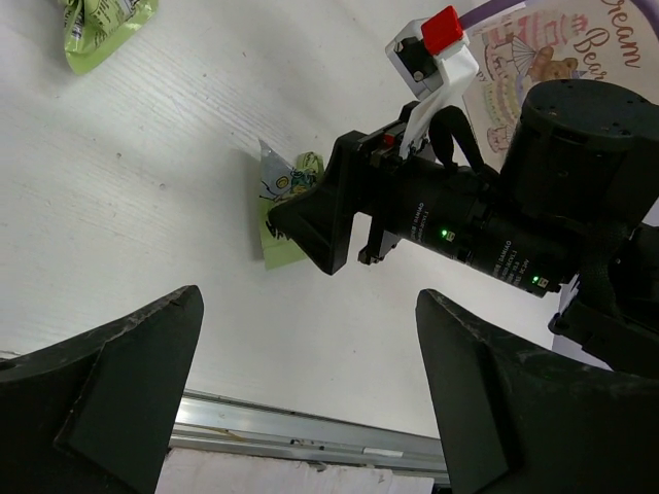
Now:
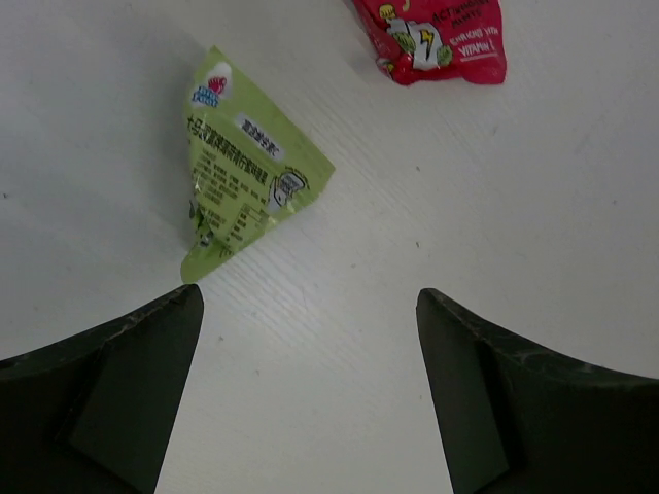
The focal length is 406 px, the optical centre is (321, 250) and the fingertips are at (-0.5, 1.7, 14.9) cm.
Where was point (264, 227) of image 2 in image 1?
[122, 35]
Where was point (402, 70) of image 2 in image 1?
out of view
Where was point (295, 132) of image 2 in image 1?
out of view
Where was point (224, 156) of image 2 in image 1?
out of view
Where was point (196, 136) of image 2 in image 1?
out of view
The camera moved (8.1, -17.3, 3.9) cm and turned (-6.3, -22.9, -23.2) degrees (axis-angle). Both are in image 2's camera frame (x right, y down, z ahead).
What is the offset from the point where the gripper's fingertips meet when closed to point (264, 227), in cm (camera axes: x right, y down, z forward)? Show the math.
Same point in image 1: (122, 35)
Lens distortion: small
With the camera's turn undone = (122, 35) rotated by (6.3, 22.9, 23.2) degrees = (394, -39)
Disparity in y = -39 - 227 = -266 px
Pixels from centre = -39 - 250 = -289 px
Depth = (focal length * move down - pixels from centre * move ahead) / disparity = (406 * (-17.3) - (-289) * 3.9) / (-266) = (-7023.8 - (-1127.1)) / (-266) = -5896.7 / (-266) = 22.2 cm
Right of the camera = (x - centre x) * depth / focal length = (264 - 321) * 22.2 / 406 = -3.1 cm
Down from the camera = (y - centre y) * depth / focal length = (227 - 250) * 22.2 / 406 = -1.3 cm
From the fingertips = (right, down, depth) - fingertips = (-3.1, -1.3, 22.2) - (-0.5, 1.7, 14.9) = (-2.6, -3.0, 7.3) cm
Between the fingers? no
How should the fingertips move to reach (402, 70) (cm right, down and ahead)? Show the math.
Same point in image 1: out of view, so can't triangulate
Estimated depth: about 19.7 cm
Right of the camera = (x - centre x) * depth / focal length = (402 - 321) * 19.7 / 406 = 3.9 cm
Down from the camera = (y - centre y) * depth / focal length = (70 - 250) * 19.7 / 406 = -8.7 cm
From the fingertips = (right, down, depth) - fingertips = (3.9, -8.7, 19.7) - (-0.5, 1.7, 14.9) = (4.4, -10.4, 4.8) cm
Between the fingers? no
